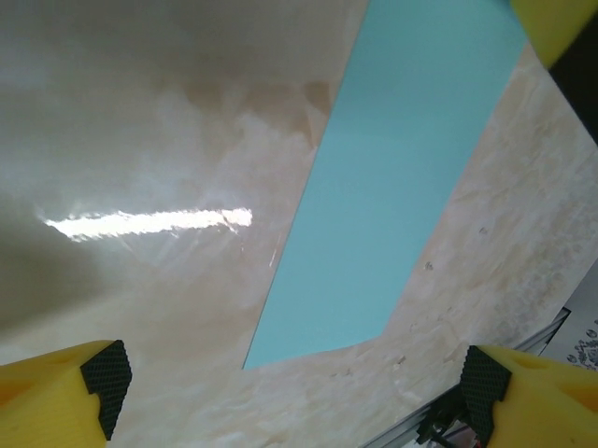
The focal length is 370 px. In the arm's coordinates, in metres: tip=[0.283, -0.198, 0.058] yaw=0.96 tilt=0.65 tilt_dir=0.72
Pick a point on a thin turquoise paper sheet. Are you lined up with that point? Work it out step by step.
Thin turquoise paper sheet: at (433, 63)
Going straight down, the gripper lands at: (217, 267)
Gap right in the picture ≈ 0.093 m
Gap up in the picture ≈ 0.055 m
Picture right, in the arm's axes = (cos(yaw), sin(yaw)) = (cos(0.96), sin(0.96)) = (0.574, 0.819)
Picture up, in the arm's axes = (-sin(yaw), cos(yaw)) = (-0.819, 0.574)
Move = gap right × picture right + gap up × picture up = 0.093 × (0.574, 0.819) + 0.055 × (-0.819, 0.574) = (0.008, 0.108) m
New position = tip + move = (0.283, -0.198) + (0.008, 0.108) = (0.291, -0.090) m
Length of the move = √(0.008² + 0.108²) = 0.108 m
Lined up (within 0.02 m)? 0.108 ≥ 0.02, so no
